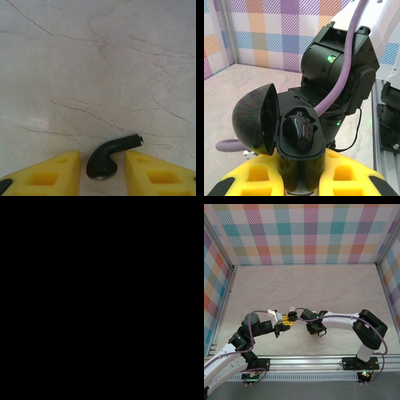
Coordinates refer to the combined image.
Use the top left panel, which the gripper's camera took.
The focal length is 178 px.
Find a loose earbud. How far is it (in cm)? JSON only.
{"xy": [102, 165], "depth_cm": 8.8}
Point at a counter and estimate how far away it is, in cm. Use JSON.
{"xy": [92, 52], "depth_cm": 8.3}
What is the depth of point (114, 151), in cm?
9.0
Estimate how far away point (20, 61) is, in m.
0.084
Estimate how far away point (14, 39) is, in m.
0.082
